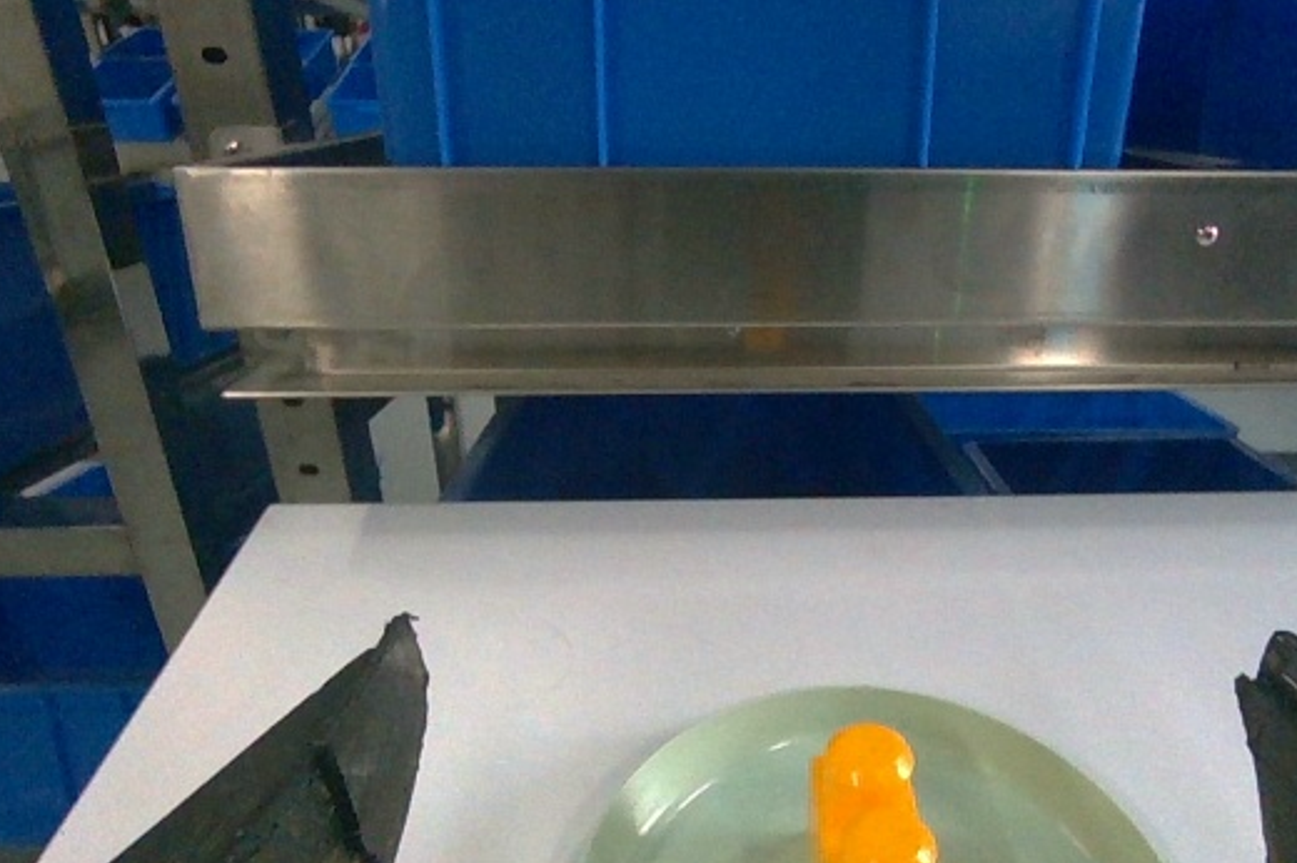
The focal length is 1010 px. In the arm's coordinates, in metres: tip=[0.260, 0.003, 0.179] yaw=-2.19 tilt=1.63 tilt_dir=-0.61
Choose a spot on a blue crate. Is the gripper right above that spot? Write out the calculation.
Blue crate: pixel (614, 1)
Going straight down, the gripper lands: below the image
Error right in the image ≈ -0.058 m
Error up in the image ≈ 0.355 m
Image right, in the arm's axes = (cos(yaw), sin(yaw)) = (cos(-2.19), sin(-2.19)) = (-0.580, -0.814)
Image up, in the arm's axes = (-sin(yaw), cos(yaw)) = (0.814, -0.580)
Move = error right · image right + error up · image up = -0.058 · (-0.580, -0.814) + 0.355 · (0.814, -0.580) = (0.323, -0.159) m
Goal = tip + move = (0.260, 0.003) + (0.323, -0.159) = (0.583, -0.156) m
Distance to move = √(0.323² + (-0.159)²) = 0.360 m
Lined up (within 0.02 m)? 0.360 ≥ 0.02, so no
